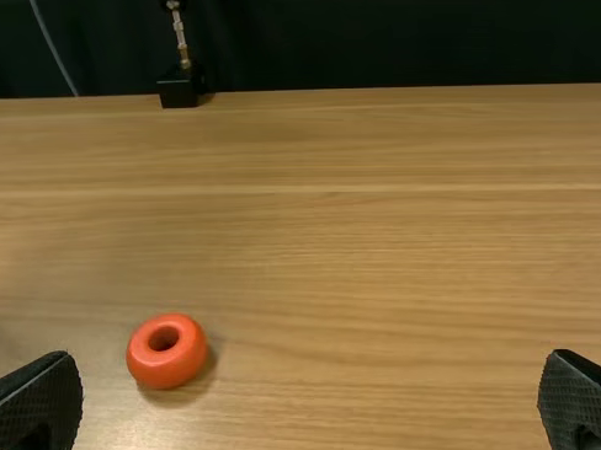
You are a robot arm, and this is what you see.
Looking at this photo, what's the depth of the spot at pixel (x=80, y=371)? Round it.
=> 0.28 metres
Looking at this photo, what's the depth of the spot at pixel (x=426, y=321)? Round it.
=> 0.29 metres
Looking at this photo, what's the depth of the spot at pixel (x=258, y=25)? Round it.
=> 0.68 metres
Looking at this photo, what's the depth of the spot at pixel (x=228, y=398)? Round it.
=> 0.26 metres
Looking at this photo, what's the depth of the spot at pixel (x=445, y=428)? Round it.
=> 0.24 metres
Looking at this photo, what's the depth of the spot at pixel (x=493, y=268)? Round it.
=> 0.33 metres
